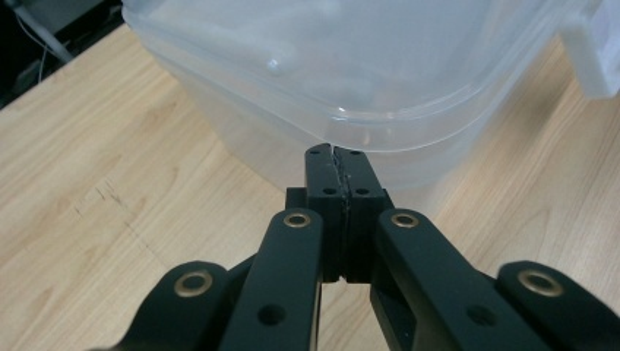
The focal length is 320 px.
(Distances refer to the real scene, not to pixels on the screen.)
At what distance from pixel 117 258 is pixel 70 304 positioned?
0.038m

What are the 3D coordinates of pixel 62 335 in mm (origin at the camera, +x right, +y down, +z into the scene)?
(-156, 100, 197)

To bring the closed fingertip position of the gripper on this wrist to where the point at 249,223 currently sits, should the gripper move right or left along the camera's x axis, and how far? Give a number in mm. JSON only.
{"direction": "left", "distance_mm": 51}

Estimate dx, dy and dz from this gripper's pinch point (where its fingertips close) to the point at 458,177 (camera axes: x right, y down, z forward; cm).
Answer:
(8.6, -0.1, 9.3)

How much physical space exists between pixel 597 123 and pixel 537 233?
94mm

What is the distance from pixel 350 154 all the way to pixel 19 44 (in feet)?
6.771

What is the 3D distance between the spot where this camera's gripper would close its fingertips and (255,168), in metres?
0.131

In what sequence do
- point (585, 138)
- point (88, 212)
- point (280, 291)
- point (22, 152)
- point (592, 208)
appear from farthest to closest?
point (22, 152) → point (88, 212) → point (585, 138) → point (592, 208) → point (280, 291)

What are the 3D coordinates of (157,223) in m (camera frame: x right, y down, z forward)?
(-0.110, 0.034, 0.228)

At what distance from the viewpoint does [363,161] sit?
0.370 ft

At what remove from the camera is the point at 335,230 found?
3.47 inches

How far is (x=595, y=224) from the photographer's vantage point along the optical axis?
0.175 metres

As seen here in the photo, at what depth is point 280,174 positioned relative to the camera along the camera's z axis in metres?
0.218

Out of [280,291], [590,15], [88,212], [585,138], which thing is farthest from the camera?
[88,212]

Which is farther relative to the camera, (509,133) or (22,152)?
(22,152)

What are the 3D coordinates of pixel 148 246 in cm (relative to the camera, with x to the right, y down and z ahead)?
(-11.2, 4.9, 21.9)

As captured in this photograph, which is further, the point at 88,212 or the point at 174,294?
the point at 88,212

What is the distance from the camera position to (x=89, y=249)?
226 millimetres

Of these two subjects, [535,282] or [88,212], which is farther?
[88,212]

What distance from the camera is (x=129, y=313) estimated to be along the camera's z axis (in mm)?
197

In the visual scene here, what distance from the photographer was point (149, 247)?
21.8 cm

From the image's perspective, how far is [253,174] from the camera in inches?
9.20

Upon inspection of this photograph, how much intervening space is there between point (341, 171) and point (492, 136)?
0.525ft

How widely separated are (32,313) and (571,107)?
0.388m

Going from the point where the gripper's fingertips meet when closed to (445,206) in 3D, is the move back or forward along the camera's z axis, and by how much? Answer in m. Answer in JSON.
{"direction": "forward", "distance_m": 0.084}

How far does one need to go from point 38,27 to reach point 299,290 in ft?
5.473

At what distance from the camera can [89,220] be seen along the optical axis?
9.44 inches
